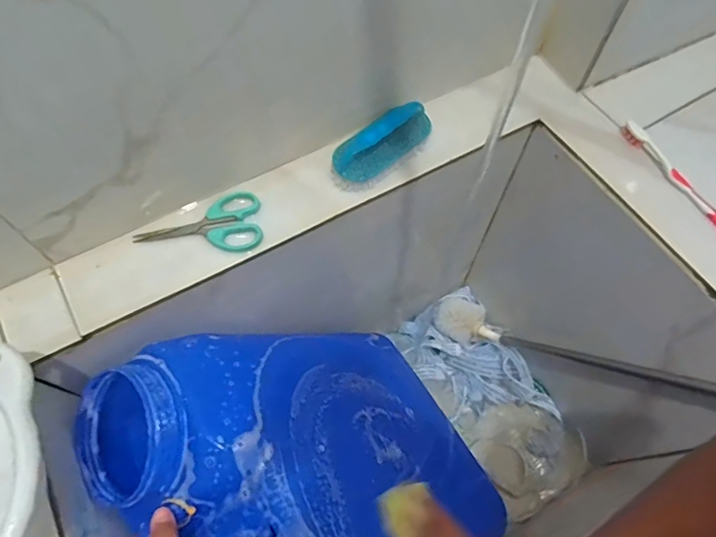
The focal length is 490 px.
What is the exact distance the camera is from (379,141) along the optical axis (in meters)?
0.508

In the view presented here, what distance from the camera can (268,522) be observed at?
1.302ft

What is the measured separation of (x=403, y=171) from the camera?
0.524 meters

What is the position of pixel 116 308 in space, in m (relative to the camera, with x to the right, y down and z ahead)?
(-0.225, 0.037, 0.463)

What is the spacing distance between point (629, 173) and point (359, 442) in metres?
0.405

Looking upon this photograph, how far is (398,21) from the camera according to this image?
1.533ft

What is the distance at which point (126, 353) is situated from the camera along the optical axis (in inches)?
20.78

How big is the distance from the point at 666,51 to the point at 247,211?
58.1 cm

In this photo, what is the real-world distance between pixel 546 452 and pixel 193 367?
1.988ft

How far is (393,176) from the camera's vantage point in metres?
0.521

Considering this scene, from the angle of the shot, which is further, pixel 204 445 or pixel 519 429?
pixel 519 429

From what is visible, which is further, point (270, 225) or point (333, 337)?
point (333, 337)

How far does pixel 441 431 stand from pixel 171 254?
0.387 meters

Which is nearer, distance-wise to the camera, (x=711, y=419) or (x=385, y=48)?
(x=385, y=48)

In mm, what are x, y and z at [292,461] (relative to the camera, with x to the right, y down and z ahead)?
(-55, 165, 420)

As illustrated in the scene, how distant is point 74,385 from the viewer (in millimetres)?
488

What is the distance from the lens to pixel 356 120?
0.532 meters

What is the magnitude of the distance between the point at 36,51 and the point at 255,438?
12.75 inches

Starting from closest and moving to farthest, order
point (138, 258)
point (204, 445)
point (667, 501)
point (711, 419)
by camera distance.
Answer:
point (667, 501) < point (204, 445) < point (138, 258) < point (711, 419)

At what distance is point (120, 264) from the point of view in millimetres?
476

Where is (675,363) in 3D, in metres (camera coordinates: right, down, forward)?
(0.349, 0.105, 0.534)

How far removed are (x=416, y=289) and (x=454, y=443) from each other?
30.8 centimetres

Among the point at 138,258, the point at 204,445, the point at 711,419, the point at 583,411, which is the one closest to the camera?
the point at 204,445
